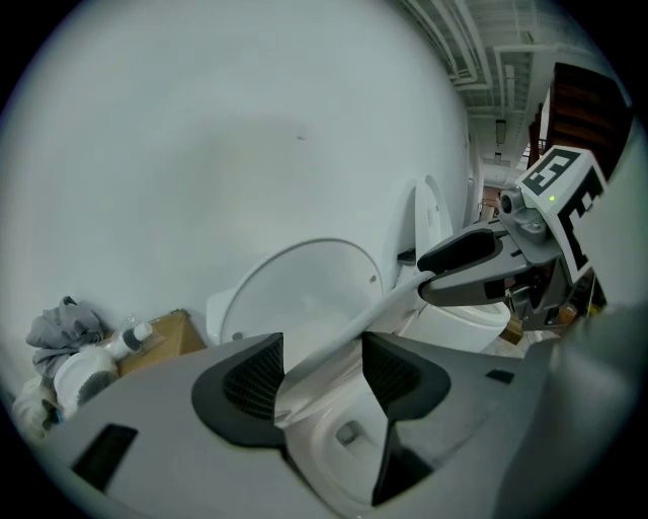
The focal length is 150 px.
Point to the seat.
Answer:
(339, 336)

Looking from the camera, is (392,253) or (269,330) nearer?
(269,330)

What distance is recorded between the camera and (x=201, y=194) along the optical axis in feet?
0.903

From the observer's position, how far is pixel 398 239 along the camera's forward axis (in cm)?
79.0

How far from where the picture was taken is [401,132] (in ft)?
1.860

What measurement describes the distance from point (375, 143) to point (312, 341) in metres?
0.690

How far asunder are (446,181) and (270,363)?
1.664m

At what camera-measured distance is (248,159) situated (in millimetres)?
307

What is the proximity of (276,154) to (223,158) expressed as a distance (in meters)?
0.132

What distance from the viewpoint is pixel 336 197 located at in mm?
483

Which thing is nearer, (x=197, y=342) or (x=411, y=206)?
(x=197, y=342)

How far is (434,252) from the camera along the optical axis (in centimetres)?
16.2

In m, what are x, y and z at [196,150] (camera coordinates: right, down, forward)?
(-0.276, -0.237, 0.236)

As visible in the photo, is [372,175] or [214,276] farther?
[372,175]

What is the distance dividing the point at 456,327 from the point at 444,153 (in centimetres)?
133.4

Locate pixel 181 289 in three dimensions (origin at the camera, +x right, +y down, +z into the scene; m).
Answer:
(-0.353, 0.077, 0.299)

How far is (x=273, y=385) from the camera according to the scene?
0.228 feet

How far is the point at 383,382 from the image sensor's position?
0.211 ft
